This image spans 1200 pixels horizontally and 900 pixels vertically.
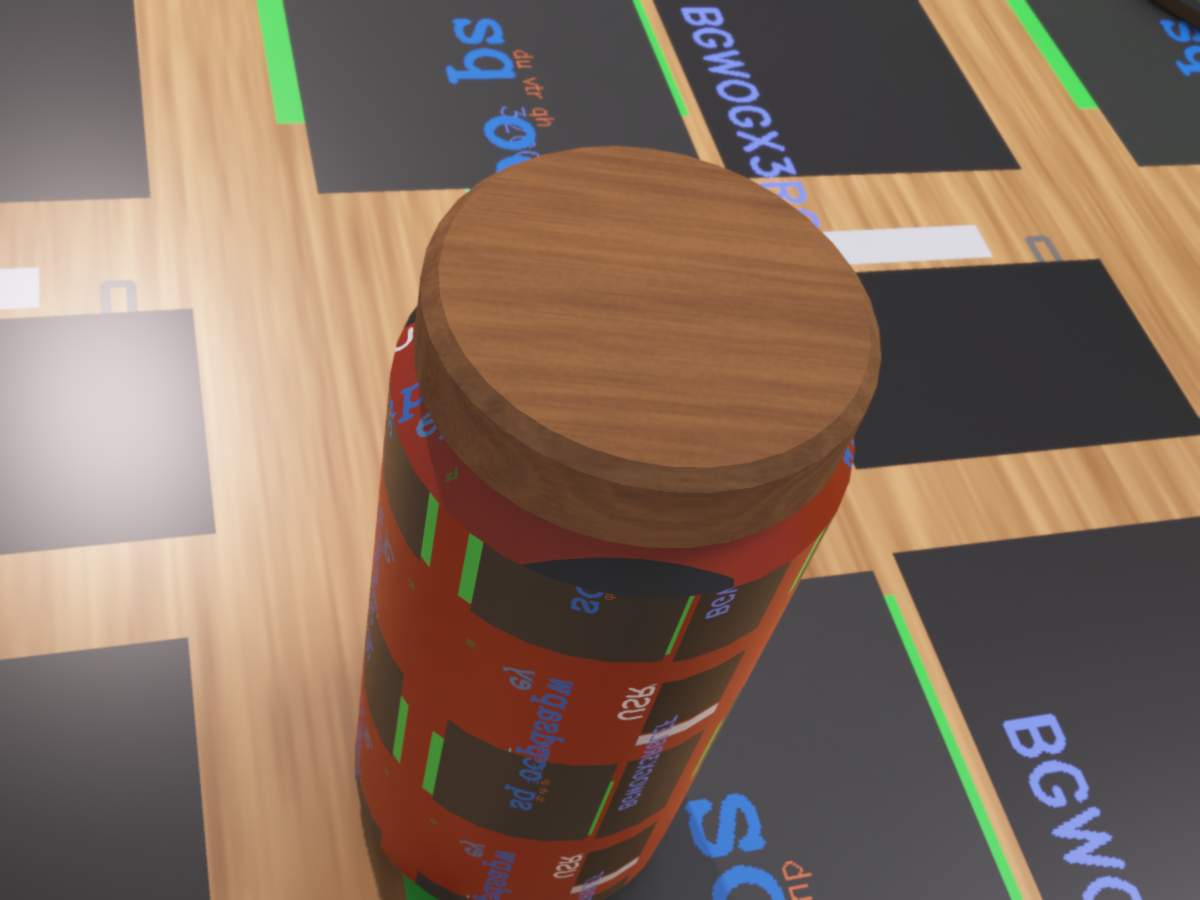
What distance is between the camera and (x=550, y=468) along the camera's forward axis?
155mm

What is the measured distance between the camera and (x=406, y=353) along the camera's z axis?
181mm

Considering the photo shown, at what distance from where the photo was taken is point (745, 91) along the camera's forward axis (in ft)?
1.398

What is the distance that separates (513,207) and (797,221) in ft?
0.123

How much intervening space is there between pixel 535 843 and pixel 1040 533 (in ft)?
0.555

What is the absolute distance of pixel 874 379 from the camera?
169 mm

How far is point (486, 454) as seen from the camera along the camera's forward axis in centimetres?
16.0

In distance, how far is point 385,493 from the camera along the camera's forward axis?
18.9 cm

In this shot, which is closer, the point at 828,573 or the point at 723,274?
the point at 723,274

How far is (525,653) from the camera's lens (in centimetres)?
18.0

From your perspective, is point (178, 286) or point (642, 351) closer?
point (642, 351)

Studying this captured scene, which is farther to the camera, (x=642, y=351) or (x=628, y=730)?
(x=628, y=730)

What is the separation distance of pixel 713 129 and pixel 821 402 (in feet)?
0.867

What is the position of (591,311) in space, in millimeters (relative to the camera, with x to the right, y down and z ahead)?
(-1, -16, 166)

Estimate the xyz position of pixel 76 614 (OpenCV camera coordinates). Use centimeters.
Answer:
(-10.5, 3.3, 27.9)

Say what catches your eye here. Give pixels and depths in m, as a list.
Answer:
- jar (593,508): 0.158 m

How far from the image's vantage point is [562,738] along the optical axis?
0.640ft

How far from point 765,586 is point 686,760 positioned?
5.3 cm
